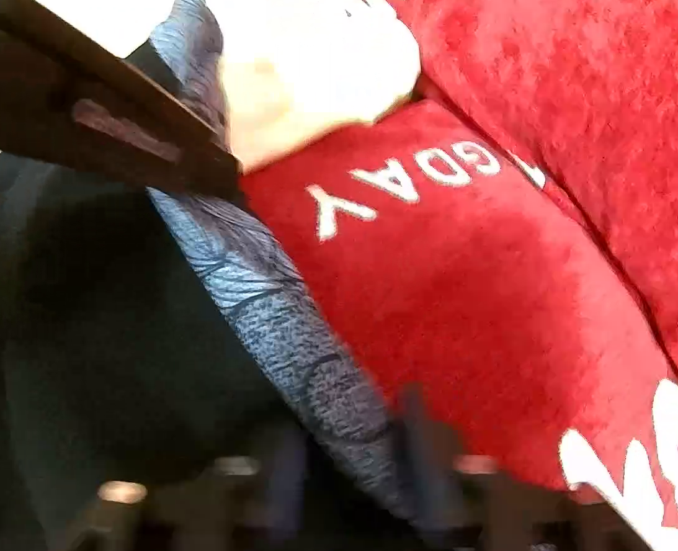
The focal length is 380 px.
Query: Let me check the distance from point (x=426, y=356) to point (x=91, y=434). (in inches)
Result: about 5.2in
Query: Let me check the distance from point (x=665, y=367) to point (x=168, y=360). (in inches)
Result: about 10.2in
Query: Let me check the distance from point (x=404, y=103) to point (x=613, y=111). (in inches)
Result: about 5.5in
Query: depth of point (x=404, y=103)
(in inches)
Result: about 9.5in
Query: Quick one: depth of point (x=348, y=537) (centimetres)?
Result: about 10.3cm
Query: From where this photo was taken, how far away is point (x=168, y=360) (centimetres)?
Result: about 12.4cm
